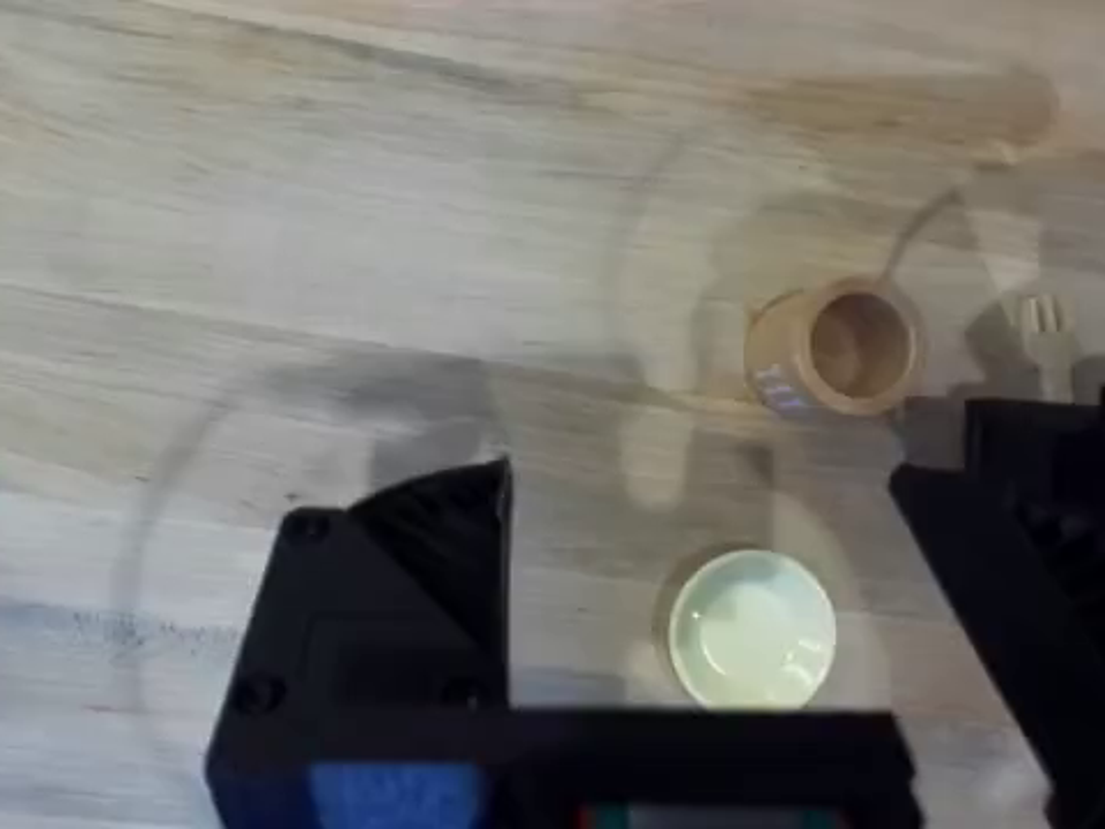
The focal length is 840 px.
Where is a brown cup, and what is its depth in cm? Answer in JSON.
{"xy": [832, 353], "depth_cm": 39.1}
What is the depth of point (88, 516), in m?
0.375
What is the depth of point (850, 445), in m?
0.404
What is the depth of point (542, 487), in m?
0.392
